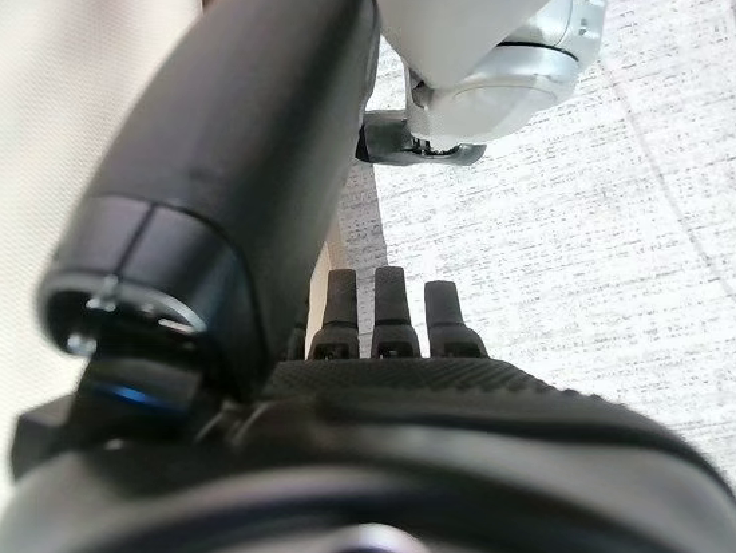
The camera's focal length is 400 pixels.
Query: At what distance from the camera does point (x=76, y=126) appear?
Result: 21.5 cm
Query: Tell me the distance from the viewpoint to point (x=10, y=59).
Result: 19.5 cm
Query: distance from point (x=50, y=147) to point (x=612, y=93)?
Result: 65.5 cm
